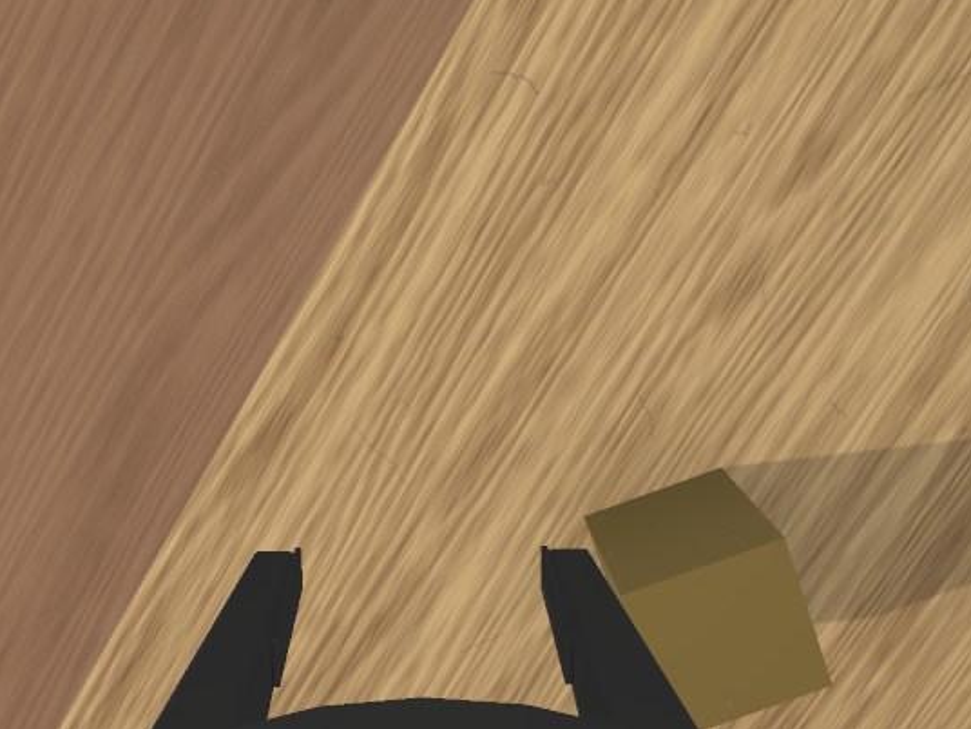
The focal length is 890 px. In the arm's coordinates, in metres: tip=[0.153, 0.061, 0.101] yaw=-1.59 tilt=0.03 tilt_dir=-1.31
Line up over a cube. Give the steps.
Cube: pixel (712, 597)
Spot straight below the gripper: (409, 374)
Gap right in the image ~ 0.066 m
Gap up in the image ~ -0.041 m
Image right, in the arm's axes = (cos(yaw), sin(yaw)) = (cos(-1.59), sin(-1.59)) = (-0.019, -1.000)
Image up, in the arm's axes = (-sin(yaw), cos(yaw)) = (1.000, -0.019)
Move = gap right * image right + gap up * image up = 0.066 * (-0.019, -1.000) + (-0.041) * (1.000, -0.019) = (-0.042, -0.065) m
New position = tip + move = (0.153, 0.061) + (-0.042, -0.065) = (0.111, -0.004) m
Distance to move = sqrt((-0.042)**2 + (-0.065)**2) = 0.077 m
Lined up before moving (within 0.02 m)? 0.077 >= 0.02, so no
